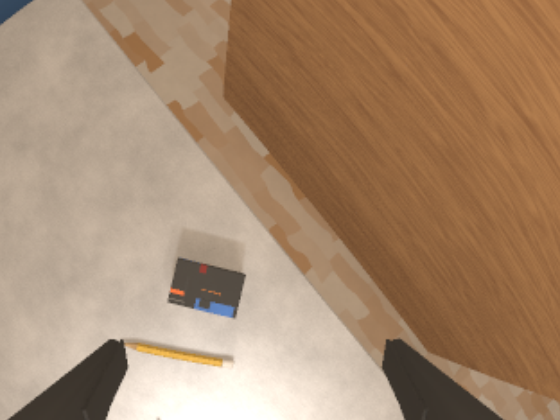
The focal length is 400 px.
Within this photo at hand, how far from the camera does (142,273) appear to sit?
1.199ft

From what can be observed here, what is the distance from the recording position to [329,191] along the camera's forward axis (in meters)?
1.085

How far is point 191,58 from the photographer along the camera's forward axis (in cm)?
128.9

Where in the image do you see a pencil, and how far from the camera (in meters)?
(180,354), 0.354 meters

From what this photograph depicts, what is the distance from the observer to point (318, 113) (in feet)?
2.696

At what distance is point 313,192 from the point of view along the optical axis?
1211mm

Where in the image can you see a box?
[207, 288]

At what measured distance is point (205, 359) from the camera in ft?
1.174

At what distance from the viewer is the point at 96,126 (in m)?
0.373

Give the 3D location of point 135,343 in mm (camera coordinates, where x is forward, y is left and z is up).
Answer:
(351, 136, -128)

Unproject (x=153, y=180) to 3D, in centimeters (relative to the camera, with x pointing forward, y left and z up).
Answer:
(37.7, 12.3, 2.9)

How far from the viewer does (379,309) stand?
1295 mm
